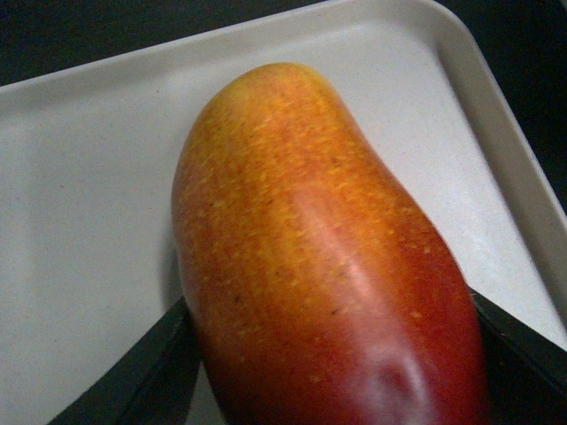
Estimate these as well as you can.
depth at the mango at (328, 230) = 6.5cm
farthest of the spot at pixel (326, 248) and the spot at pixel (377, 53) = The spot at pixel (377, 53)
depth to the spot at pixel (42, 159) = 13.6cm
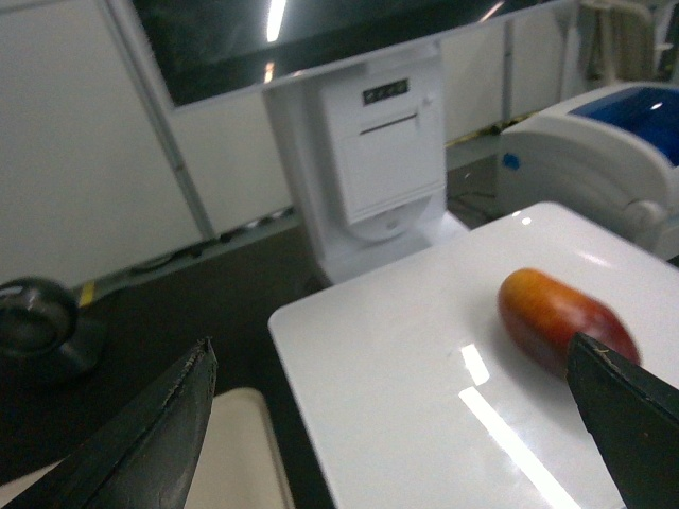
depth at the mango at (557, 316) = 30.0cm
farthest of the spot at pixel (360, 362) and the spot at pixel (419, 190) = The spot at pixel (419, 190)
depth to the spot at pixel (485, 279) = 42.2cm
